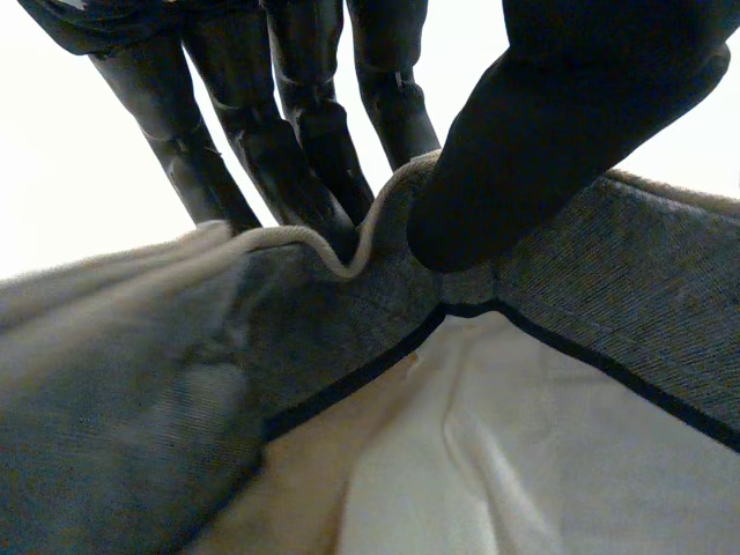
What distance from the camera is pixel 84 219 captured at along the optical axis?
55.6cm

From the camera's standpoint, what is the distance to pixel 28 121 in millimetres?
549

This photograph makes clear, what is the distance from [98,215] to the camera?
0.565m

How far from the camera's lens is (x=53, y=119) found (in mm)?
568

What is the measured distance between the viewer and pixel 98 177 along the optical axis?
57.9cm

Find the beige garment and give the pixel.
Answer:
(544, 464)

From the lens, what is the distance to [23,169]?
532 millimetres

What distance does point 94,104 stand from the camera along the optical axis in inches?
23.75
